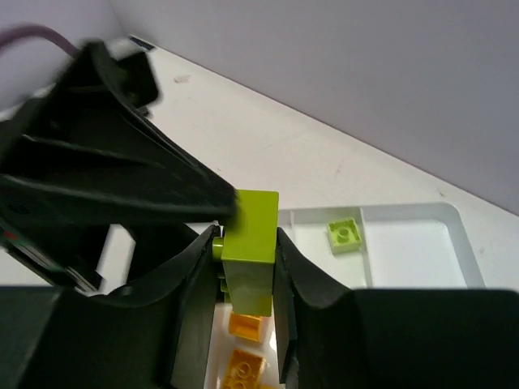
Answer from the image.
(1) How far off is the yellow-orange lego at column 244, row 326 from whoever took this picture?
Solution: I'd estimate 310 mm.
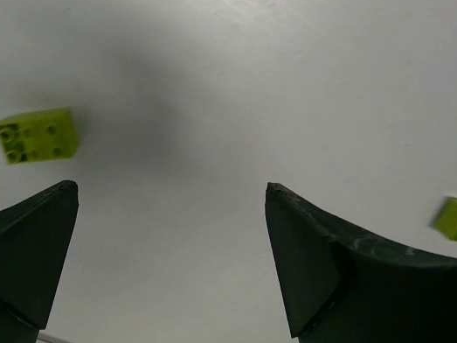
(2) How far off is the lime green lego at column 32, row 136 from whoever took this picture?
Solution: I'd estimate 234 mm.
